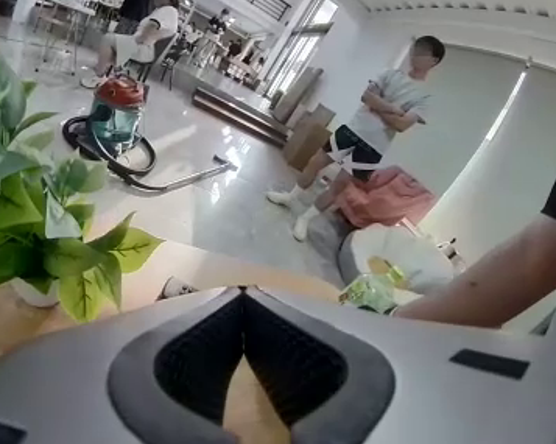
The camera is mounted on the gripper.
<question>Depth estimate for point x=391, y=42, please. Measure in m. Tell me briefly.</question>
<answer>The distance between the lens and point x=391, y=42 is 2.79 m.</answer>
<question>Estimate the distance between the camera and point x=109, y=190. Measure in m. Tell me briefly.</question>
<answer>By my estimate, point x=109, y=190 is 1.02 m from the camera.</answer>
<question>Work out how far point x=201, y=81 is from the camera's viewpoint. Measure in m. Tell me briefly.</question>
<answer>Point x=201, y=81 lies at roughly 3.28 m from the camera.</answer>
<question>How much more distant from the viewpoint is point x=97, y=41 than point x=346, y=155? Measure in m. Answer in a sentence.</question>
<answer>The distance from the camera to point x=97, y=41 exceeds that to point x=346, y=155 by 0.54 m.</answer>
